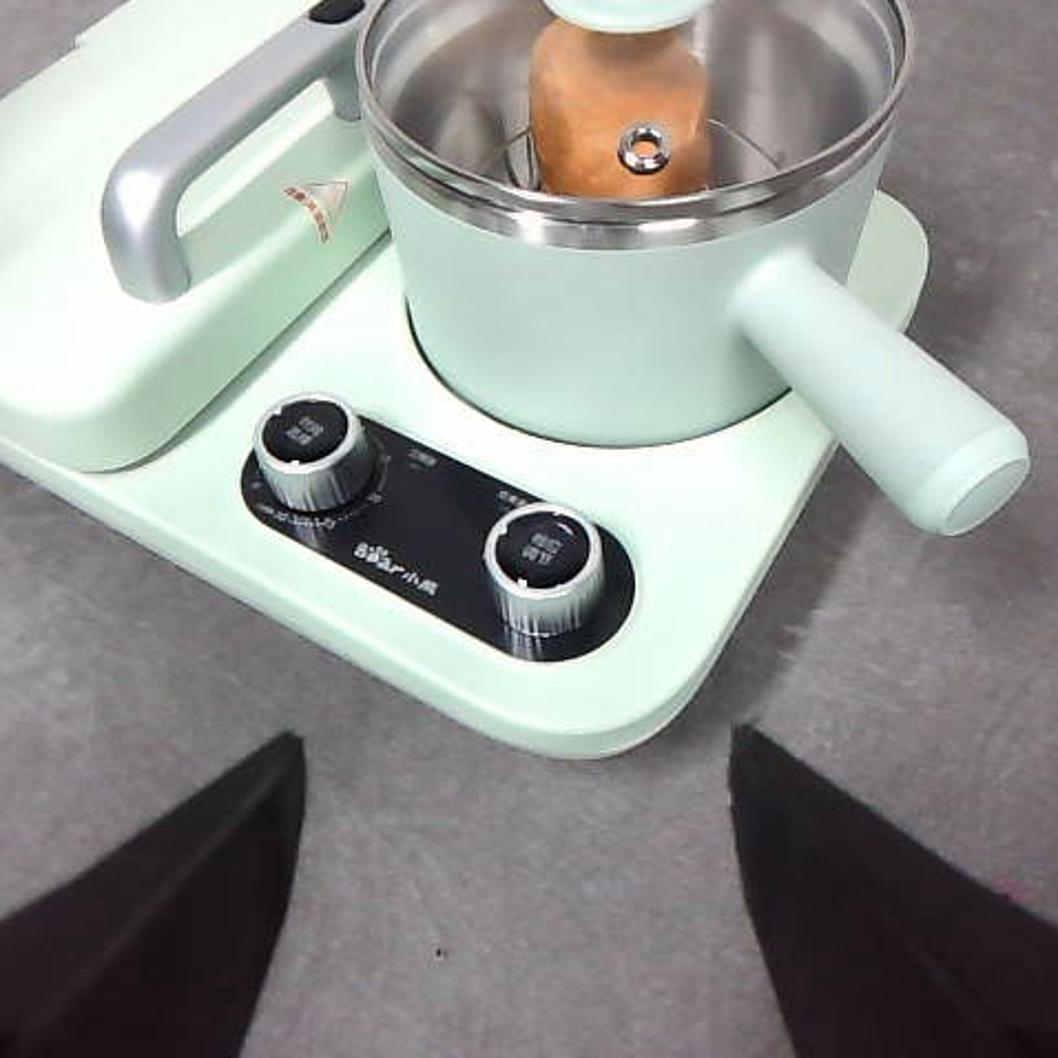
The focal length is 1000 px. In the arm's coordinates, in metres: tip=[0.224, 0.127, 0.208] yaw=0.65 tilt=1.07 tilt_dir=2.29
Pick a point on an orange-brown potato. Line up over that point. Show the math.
Orange-brown potato: pixel (609, 102)
Where the gripper would land: below the picture
Gap right in the picture ≈ 0.022 m
Gap up in the picture ≈ 0.222 m
Picture right, in the arm's axes = (cos(yaw), sin(yaw)) = (cos(0.65), sin(0.65)) = (0.796, 0.605)
Picture up, in the arm's axes = (-sin(yaw), cos(yaw)) = (-0.605, 0.796)
Move = gap right × picture right + gap up × picture up = 0.022 × (0.796, 0.605) + 0.222 × (-0.605, 0.796) = (-0.117, 0.190) m
Goal = tip + move = (0.224, 0.127) + (-0.117, 0.190) = (0.107, 0.317) m
Length of the move = √((-0.117)² + 0.190²) = 0.223 m
Lined up before moving (within 0.02 m)? 0.223 ≥ 0.02, so no
